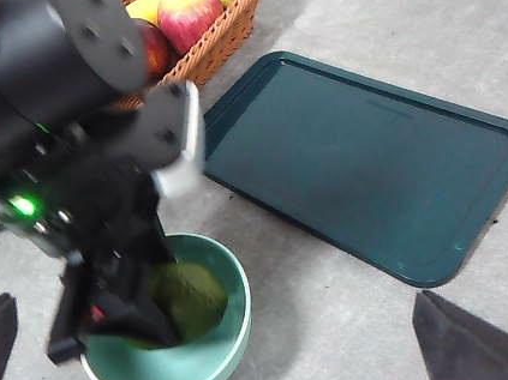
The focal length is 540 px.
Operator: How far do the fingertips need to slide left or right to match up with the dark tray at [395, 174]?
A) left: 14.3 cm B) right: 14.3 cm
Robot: B
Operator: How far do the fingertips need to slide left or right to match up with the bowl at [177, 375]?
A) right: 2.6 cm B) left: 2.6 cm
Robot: B
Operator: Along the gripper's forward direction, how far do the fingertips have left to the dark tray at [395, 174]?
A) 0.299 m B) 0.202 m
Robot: A
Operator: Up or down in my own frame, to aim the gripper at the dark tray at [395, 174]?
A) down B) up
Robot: A
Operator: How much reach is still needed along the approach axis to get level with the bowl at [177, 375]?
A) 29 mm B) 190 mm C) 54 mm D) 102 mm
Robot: B
